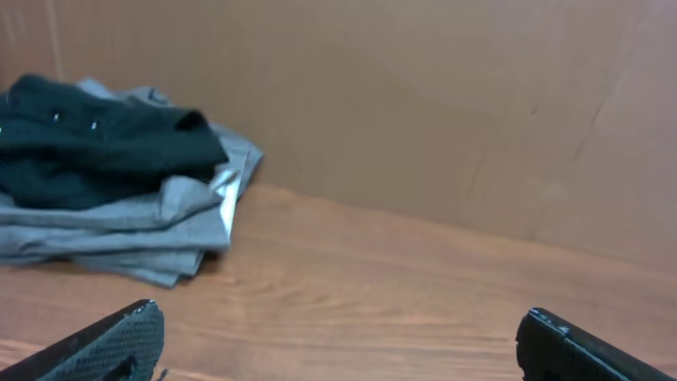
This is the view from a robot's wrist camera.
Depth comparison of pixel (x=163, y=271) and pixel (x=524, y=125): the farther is pixel (x=524, y=125).
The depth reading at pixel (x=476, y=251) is 579 millimetres.
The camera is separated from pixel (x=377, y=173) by 616 millimetres.
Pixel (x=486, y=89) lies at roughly 554 millimetres from the camera.
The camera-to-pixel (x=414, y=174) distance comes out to 615 millimetres.
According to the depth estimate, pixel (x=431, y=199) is 633 millimetres from the camera.
